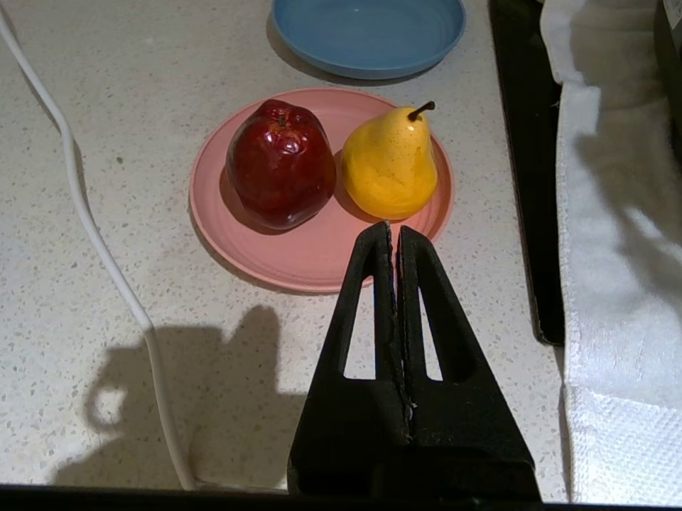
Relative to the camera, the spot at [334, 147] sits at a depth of 36.0 centimeters.
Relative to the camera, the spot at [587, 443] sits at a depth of 25.4 centimeters.
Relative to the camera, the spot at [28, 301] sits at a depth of 27.8 centimeters.
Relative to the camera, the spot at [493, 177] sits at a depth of 36.3 centimeters.
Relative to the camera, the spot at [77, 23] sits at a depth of 42.6 centimeters.
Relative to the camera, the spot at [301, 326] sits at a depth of 28.1 centimeters.
